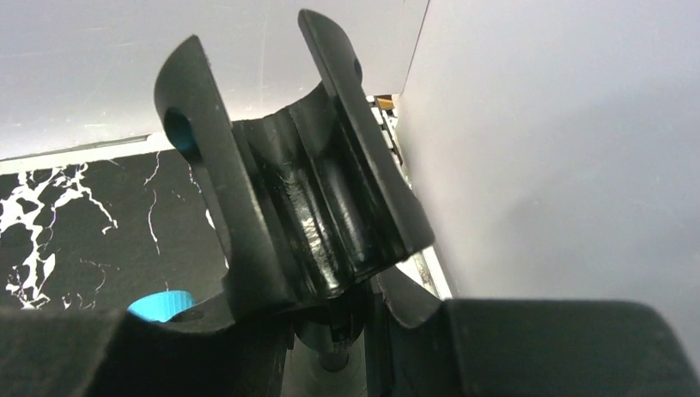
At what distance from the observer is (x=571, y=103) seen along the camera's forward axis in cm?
17.4

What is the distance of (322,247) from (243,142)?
26 millimetres

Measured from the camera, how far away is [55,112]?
280mm

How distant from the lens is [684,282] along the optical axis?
13.8cm

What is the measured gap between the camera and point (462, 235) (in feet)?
0.944

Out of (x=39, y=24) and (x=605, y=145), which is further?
(x=39, y=24)

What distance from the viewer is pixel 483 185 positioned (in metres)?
0.252

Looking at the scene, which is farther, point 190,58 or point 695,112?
point 695,112

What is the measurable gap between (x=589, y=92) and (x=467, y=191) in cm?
11.7

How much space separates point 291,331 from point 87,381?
82mm

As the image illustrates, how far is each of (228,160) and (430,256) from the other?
257 mm

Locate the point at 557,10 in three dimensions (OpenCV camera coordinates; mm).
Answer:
(97, -88, 173)

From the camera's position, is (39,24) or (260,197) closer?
(260,197)

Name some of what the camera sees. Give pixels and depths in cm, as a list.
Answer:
- black mic holder (320,209): 7.4 cm

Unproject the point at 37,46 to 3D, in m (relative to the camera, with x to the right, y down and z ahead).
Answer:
(-0.201, -0.097, 0.238)

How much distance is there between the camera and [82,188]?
283 millimetres

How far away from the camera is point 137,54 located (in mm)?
260

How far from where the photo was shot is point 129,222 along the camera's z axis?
27.3cm
